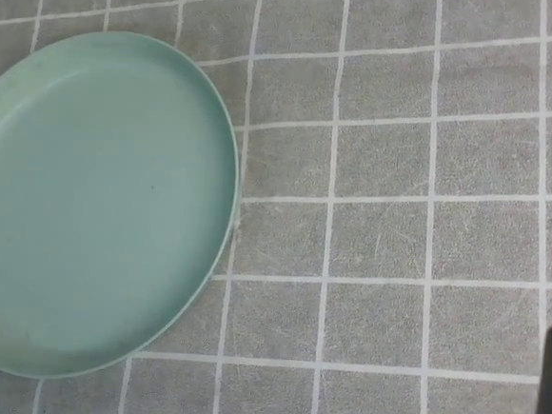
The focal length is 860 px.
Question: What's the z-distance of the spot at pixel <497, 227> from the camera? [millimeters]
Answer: 389 mm

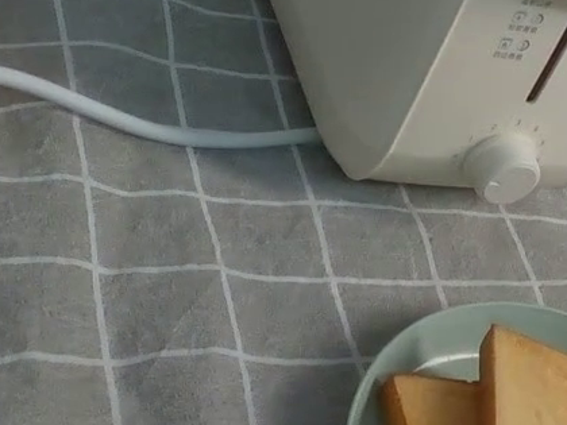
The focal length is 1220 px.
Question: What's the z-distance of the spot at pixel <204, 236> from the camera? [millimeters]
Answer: 478 mm

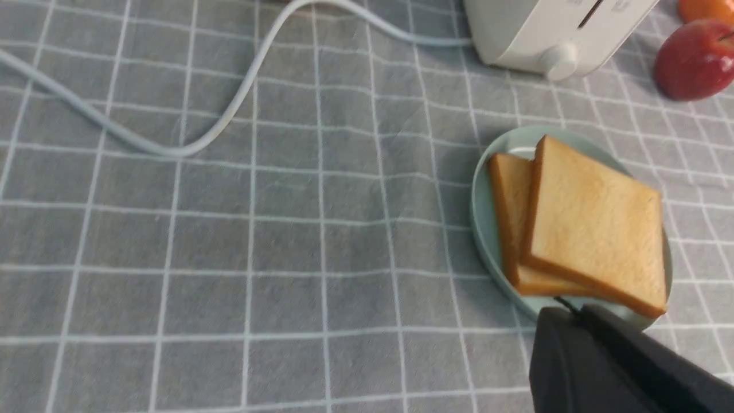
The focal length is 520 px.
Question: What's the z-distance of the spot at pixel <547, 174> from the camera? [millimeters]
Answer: 401 mm

